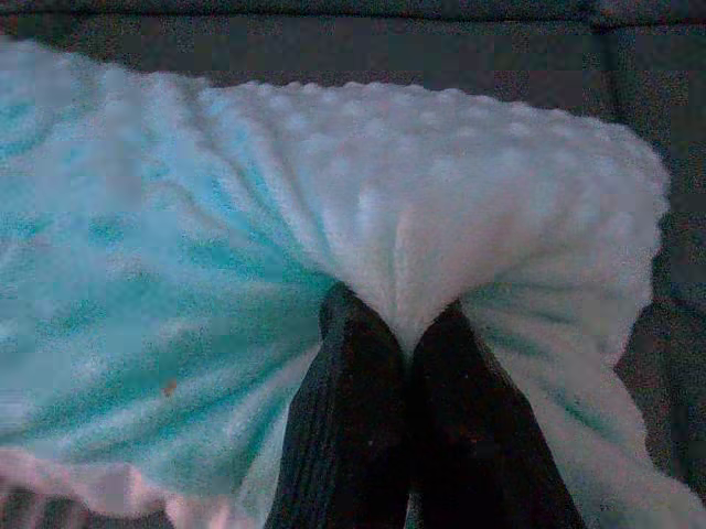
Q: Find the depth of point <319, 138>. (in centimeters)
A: It's roughly 11.7 centimeters from the lens.
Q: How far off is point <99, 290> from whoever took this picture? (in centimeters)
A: Looks like 9.8 centimeters.
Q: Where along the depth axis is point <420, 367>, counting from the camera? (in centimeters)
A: Looks like 7.0 centimeters.
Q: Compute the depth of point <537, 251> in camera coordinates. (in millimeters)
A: I'd estimate 104 millimeters.
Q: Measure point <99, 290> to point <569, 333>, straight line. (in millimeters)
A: It's about 113 millimeters.
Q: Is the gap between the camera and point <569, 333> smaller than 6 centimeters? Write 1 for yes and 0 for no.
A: 0
